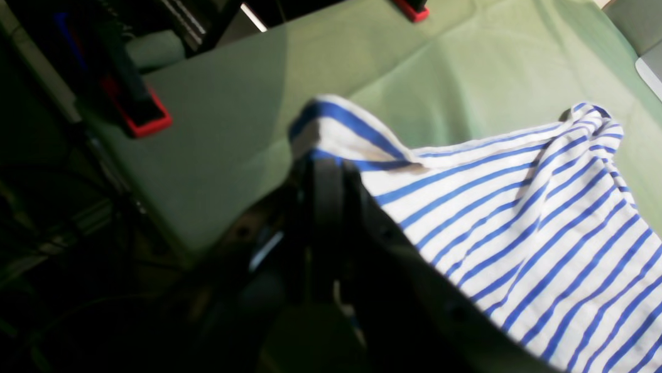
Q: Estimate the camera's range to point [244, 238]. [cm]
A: Approx. 8.1 centimeters.
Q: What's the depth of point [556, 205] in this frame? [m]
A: Approx. 0.352 meters.
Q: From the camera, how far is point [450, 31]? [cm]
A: Approx. 44.5 centimeters.
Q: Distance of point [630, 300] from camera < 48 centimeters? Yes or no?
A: Yes.
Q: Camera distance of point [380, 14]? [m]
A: Approx. 0.410 meters.
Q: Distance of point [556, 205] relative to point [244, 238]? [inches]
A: Approx. 14.5 inches.
